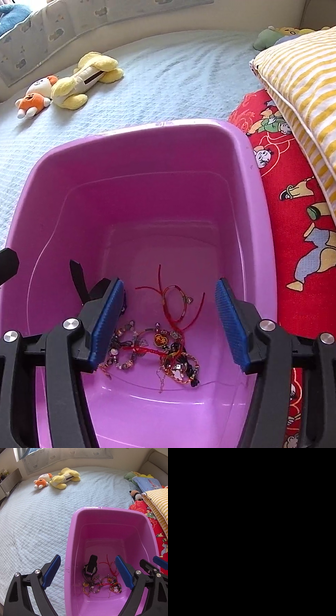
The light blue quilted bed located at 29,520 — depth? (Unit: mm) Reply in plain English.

Maybe 423 millimeters.

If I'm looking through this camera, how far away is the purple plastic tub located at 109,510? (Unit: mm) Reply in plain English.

Around 218 millimeters.

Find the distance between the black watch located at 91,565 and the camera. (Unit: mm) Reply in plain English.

Its depth is about 236 millimeters.

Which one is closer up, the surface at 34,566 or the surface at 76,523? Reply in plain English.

Going with the surface at 76,523.

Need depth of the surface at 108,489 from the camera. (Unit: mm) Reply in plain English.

542 millimeters from the camera.

